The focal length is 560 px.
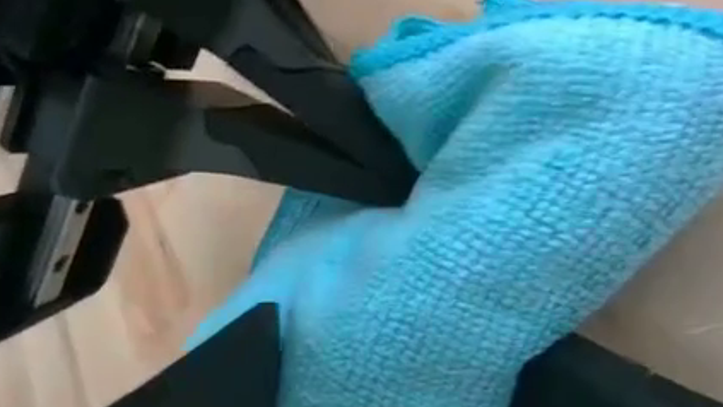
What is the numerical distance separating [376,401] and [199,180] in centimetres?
14.5

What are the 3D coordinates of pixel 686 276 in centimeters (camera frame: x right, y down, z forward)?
(6.0, 1.3, 10.2)

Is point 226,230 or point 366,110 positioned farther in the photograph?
point 226,230

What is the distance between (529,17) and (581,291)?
0.171 feet

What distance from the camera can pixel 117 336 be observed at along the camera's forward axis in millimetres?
236

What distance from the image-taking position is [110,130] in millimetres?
127

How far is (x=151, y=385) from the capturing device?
0.070 metres

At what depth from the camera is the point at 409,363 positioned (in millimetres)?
96

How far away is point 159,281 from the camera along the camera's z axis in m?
0.222

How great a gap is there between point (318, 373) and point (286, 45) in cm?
7.3

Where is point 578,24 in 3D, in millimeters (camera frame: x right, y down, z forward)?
(38, -31, 98)

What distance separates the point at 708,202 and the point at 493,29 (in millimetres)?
51

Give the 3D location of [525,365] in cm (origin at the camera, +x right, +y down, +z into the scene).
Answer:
(2.7, 2.6, 8.9)

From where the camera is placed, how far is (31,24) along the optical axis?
0.117 meters

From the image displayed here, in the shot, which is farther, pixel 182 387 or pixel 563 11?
pixel 563 11

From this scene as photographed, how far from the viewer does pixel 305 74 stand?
0.429 ft

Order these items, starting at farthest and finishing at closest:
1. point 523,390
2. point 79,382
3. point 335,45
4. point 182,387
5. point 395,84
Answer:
1. point 79,382
2. point 335,45
3. point 395,84
4. point 523,390
5. point 182,387

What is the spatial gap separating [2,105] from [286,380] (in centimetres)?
41.5

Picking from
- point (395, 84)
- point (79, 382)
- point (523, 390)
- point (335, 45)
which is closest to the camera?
point (523, 390)

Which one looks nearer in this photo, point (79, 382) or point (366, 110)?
point (366, 110)

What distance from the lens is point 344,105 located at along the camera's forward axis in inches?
5.28

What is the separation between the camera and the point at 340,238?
0.124 meters
